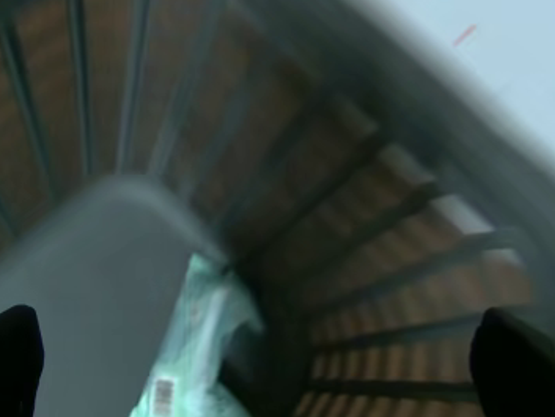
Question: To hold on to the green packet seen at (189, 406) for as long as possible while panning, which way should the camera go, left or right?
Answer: left

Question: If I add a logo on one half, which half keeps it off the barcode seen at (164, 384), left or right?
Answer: right

